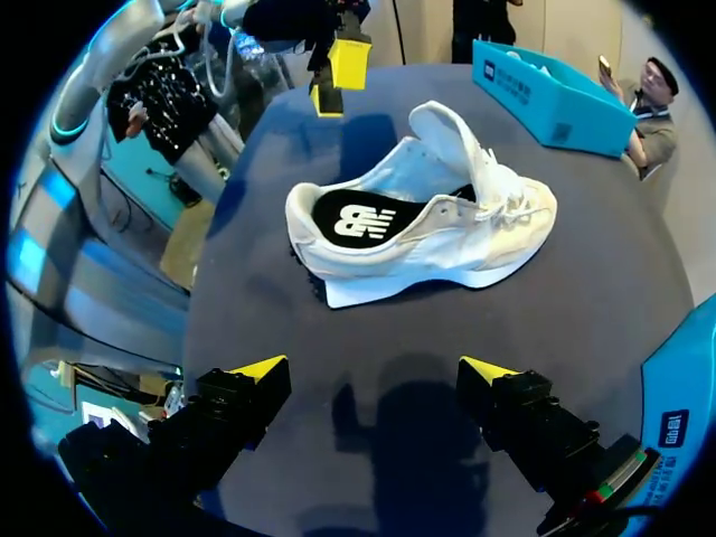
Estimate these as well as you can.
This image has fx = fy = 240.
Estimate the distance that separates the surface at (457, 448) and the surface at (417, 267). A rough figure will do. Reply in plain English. Straight-line distance, the surface at (457, 448) to the surface at (417, 267): 175 mm.
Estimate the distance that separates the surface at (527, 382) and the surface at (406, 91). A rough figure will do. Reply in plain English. Straight-line distance, the surface at (527, 382) to the surface at (406, 91): 639 mm.
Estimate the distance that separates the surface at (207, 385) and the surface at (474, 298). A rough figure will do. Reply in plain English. Straight-line distance, the surface at (207, 385) to the surface at (474, 298): 233 mm.
